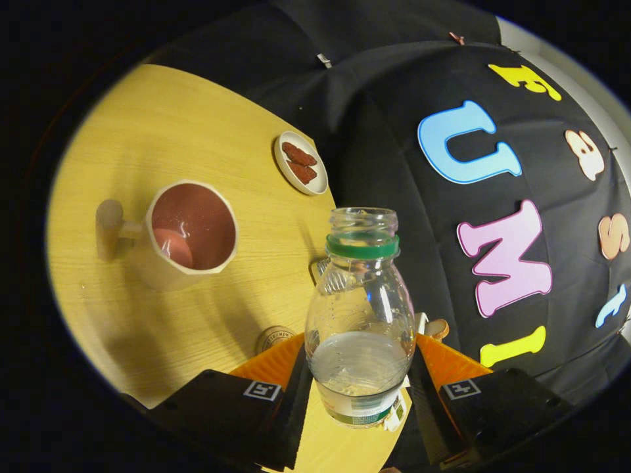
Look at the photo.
> Which is the far one, the bottle at (359, 315) or the spot at pixel (507, 334)?
The spot at pixel (507, 334)
> The spot at pixel (319, 313) — depth? Roughly is fine.
96 mm
> Guess how far the spot at pixel (474, 229) is from the lens. Roughly is fine.
478 mm
> How far off is the bottle at (359, 315) from the spot at pixel (264, 136)? Roughly is fine.
550 mm
> farther from camera: the spot at pixel (451, 113) or the spot at pixel (252, 249)?
The spot at pixel (451, 113)
> Tell me if the spot at pixel (259, 150) is beyond 200 mm from the camera.
Yes
